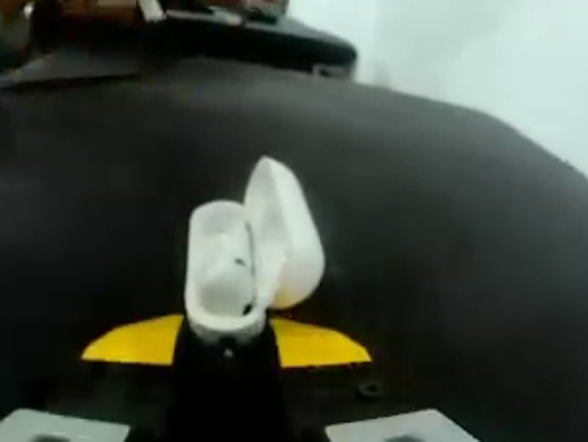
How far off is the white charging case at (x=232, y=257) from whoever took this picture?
0.109 meters, roughly.

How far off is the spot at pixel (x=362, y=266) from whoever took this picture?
0.185 meters, roughly.

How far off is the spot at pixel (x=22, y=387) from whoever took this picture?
0.088 meters, roughly.

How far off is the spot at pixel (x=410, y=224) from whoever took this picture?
0.232 meters, roughly.

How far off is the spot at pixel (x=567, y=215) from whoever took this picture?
0.304 meters, roughly.

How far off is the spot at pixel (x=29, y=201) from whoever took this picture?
0.158 meters, roughly.

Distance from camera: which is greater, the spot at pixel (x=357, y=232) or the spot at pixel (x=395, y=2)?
Looks like the spot at pixel (x=395, y=2).

